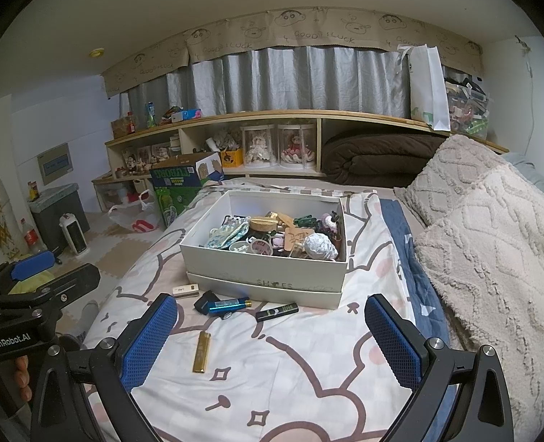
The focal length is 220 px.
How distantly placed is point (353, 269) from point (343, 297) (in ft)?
0.292

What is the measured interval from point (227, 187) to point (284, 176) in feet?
0.981

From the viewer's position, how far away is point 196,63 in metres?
1.078

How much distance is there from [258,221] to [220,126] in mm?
914

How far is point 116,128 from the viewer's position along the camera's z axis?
111.2 centimetres

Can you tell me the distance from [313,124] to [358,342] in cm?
89.4

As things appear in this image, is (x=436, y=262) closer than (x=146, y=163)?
Yes

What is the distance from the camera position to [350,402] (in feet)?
0.719

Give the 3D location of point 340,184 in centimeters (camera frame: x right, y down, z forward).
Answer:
(29.0, -15.5, 90.1)

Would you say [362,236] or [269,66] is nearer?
[362,236]

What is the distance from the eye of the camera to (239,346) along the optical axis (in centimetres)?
32.2

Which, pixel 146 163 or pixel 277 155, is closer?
pixel 277 155

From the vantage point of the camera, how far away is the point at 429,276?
0.394 metres

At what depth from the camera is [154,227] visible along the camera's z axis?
3.606ft

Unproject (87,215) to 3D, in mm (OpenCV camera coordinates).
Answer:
(-1592, -67, 1437)

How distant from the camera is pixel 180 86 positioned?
1185mm

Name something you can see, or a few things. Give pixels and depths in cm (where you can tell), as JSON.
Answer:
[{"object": "cream knitted blanket", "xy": [487, 243]}, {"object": "gold lighter", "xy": [201, 351], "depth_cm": 30.8}, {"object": "white stick", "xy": [185, 290], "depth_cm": 41.3}, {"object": "blue lighter", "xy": [229, 305], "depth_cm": 38.7}, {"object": "white shoebox", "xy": [263, 268], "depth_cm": 37.5}, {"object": "black tube", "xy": [276, 312], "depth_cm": 38.0}]

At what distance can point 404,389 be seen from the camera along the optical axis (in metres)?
0.215
